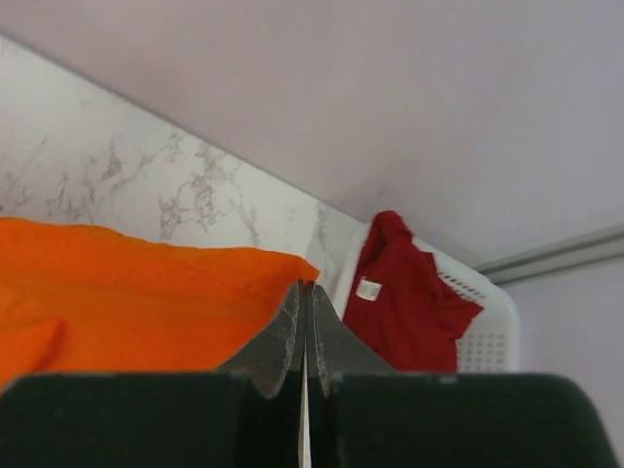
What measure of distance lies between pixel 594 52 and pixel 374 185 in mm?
263

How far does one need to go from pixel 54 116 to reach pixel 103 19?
0.12 m

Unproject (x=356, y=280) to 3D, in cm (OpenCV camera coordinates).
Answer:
(4.8, 4.9, 45.5)

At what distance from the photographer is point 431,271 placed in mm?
490

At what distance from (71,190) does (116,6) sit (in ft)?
0.62

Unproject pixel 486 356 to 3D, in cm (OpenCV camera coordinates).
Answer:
(22.3, 15.7, 54.5)

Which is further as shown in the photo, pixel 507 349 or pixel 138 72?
pixel 507 349

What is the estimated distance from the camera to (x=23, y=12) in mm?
429

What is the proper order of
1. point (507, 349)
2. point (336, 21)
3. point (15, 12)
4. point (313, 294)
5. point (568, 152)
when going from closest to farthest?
point (313, 294) < point (336, 21) < point (568, 152) < point (15, 12) < point (507, 349)

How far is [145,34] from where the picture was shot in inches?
16.05

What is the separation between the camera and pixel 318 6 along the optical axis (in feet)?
1.08

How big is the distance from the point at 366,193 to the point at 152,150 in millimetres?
262

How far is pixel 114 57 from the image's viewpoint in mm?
448

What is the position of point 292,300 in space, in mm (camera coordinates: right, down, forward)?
(-6, 20, 126)

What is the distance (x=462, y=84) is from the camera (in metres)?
0.36

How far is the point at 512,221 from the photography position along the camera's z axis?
1.666 ft

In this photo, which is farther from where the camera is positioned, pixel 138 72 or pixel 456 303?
pixel 456 303

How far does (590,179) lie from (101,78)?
52.9cm

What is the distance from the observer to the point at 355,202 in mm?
566

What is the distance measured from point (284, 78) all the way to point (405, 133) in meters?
0.13

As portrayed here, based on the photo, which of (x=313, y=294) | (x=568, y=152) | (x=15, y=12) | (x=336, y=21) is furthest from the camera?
(x=15, y=12)

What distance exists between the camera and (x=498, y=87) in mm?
348

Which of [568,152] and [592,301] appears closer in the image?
[568,152]
